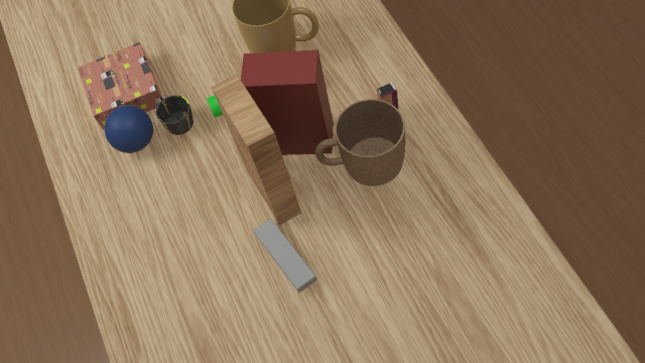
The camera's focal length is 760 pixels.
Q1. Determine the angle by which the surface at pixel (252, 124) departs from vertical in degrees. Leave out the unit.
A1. 90

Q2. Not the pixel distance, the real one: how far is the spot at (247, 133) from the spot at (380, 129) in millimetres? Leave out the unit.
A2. 248

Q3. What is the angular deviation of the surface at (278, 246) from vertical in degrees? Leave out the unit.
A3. 90

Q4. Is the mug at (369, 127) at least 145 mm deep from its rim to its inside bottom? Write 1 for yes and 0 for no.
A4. 0

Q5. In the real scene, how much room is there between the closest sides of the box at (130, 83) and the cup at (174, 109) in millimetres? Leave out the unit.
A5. 20

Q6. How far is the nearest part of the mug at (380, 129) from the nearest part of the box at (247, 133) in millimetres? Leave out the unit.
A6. 50

